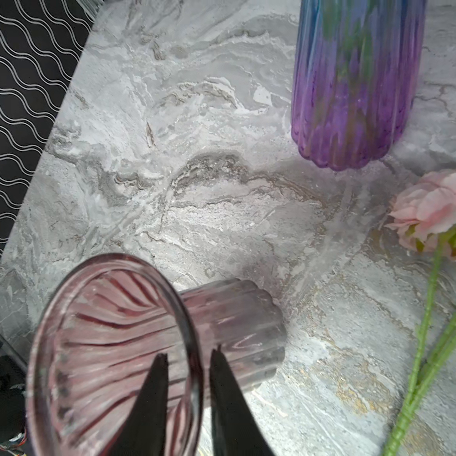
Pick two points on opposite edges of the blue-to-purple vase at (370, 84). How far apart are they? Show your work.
Physical size ≈ 10.3 cm
Edge pixels: (293, 78), (415, 88)
Size in pixels = √((415 − 293)² + (88 − 78)²) = 122 px
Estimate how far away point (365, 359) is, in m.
0.237
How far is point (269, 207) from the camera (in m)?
0.313
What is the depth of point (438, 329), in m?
0.219
